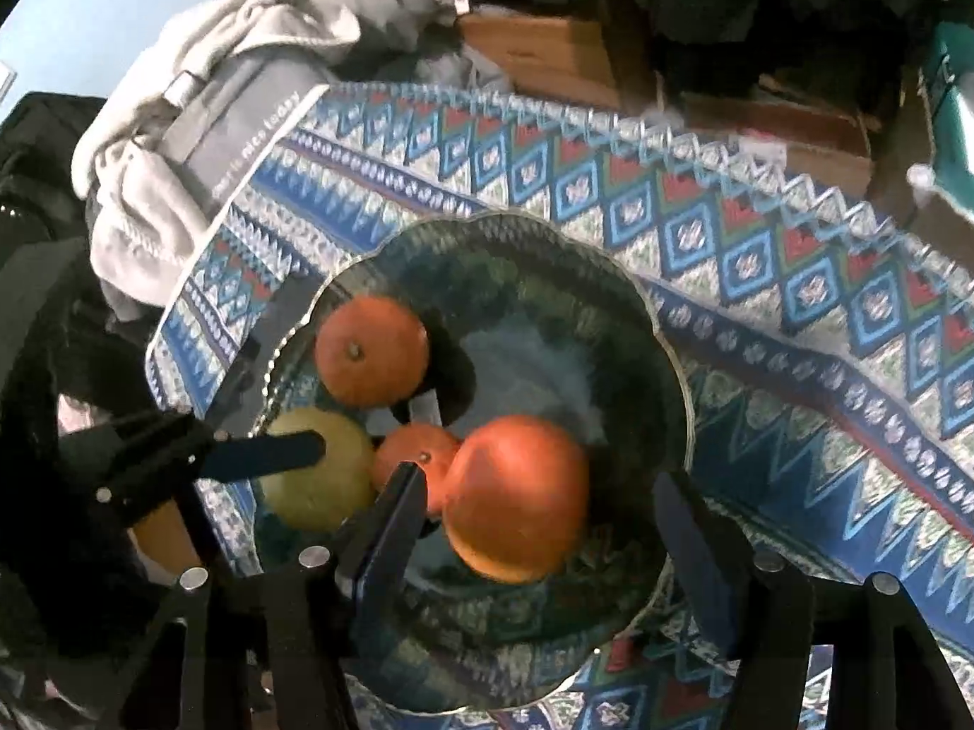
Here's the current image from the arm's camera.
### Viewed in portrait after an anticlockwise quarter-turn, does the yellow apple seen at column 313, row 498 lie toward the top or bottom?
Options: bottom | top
bottom

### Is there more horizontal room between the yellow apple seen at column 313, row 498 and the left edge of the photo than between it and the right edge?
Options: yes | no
no

